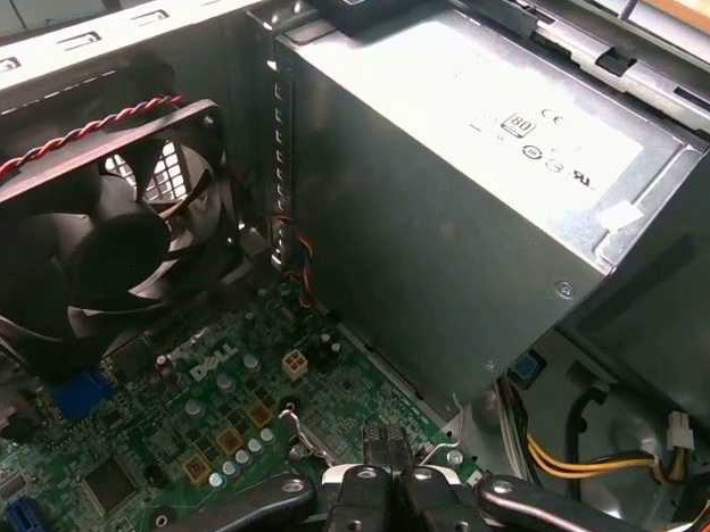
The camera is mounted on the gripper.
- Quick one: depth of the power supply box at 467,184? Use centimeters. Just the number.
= 13.9
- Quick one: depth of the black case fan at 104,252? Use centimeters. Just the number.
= 14.9
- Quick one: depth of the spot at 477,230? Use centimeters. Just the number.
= 14.7
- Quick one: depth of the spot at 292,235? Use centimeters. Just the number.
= 25.4
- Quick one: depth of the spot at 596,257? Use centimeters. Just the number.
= 12.4
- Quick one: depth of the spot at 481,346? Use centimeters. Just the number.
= 18.1
